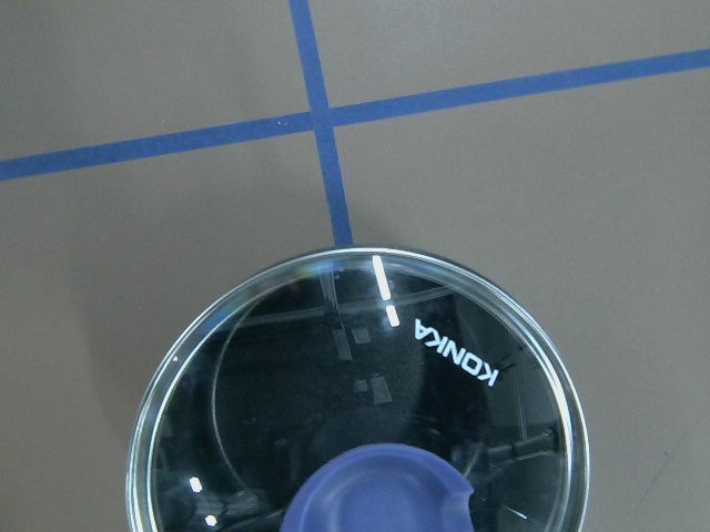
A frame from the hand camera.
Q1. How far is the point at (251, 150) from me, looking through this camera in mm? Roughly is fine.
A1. 270 mm

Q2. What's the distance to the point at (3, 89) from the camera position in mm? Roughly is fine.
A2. 257 mm

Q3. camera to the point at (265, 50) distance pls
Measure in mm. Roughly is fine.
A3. 268 mm

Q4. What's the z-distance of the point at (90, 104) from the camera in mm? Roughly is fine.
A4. 262 mm

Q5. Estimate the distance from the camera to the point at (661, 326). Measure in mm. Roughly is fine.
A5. 297 mm

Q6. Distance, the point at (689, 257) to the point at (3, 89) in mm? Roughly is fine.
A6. 381 mm

